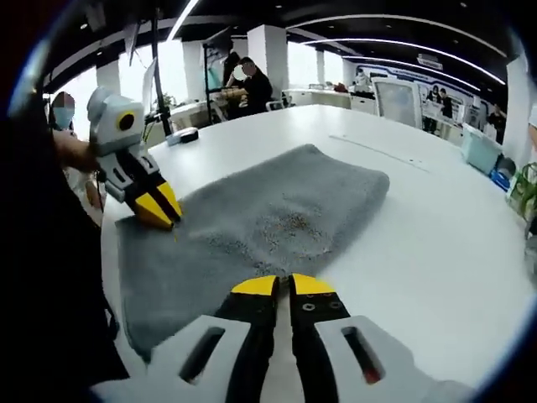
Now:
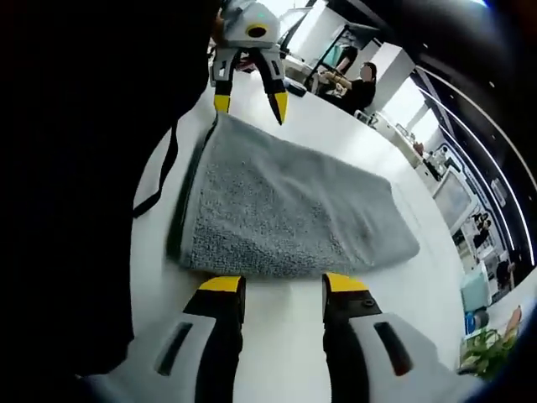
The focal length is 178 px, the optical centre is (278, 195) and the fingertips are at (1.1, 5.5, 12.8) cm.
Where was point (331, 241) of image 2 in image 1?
[252, 265]
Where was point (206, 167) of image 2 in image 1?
[122, 281]
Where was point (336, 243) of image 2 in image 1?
[258, 265]
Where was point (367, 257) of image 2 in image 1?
[316, 246]
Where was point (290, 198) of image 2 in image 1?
[197, 252]
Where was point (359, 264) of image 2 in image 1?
[304, 264]
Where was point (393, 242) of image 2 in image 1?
[351, 196]
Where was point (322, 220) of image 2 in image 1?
[235, 250]
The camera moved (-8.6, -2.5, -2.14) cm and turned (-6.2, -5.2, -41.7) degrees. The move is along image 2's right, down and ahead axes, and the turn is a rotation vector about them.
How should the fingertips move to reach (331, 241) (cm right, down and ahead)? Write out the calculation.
In image 1: (252, 265)
Lens distortion: small
Corrected for the turn = (252, 265) rotated by (6.2, 5.2, 41.7) degrees = (236, 217)
Disparity in x = 236 - 331 = -95 px
Pixels from centre = 236 - 278 = -42 px
Depth = (focal length * move right - pixels from centre * move ahead) / disparity = (178 * (-8.6) - (-42) * (-2.14)) / (-95) = (-1530.8 - 89.88) / (-95) = -1620.68 / (-95) = 17.1 cm
Right of the camera ~ 5.4 cm
Down from the camera ~ 4.7 cm
From the fingertips = (right, down, depth) - fingertips = (5.4, 4.7, 17.1) - (1.1, 5.5, 12.8) = (4.3, -0.8, 4.3) cm
Would closing now pinch that exact spot? no
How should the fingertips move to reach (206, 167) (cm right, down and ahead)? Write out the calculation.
In image 1: (122, 281)
Lens distortion: too large to triangulate
Estimated depth ~ 15.3 cm
Right of the camera ~ -6.6 cm
Down from the camera ~ -2.6 cm
From the fingertips = (right, down, depth) - fingertips = (-6.6, -2.6, 15.3) - (1.1, 5.5, 12.8) = (-7.7, -8.1, 2.5) cm
Would closing now pinch that exact spot? no
